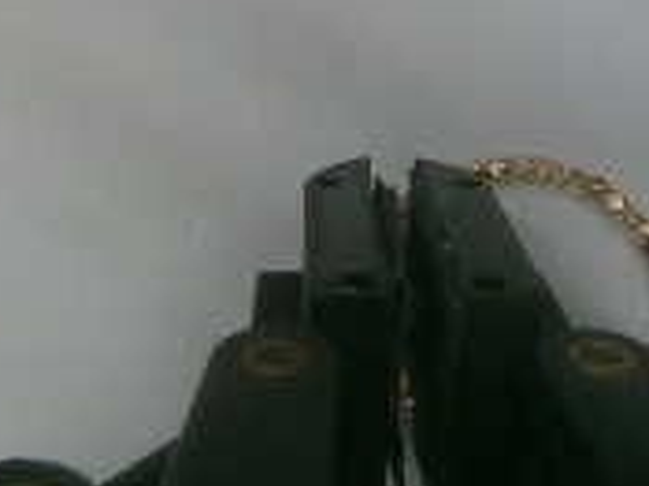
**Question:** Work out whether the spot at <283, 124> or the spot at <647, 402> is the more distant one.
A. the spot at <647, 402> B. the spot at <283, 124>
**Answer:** B

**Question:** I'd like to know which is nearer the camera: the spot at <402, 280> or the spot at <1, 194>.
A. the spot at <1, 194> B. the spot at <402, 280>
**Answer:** B

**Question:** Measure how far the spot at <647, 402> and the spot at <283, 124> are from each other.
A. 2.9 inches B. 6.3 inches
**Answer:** A

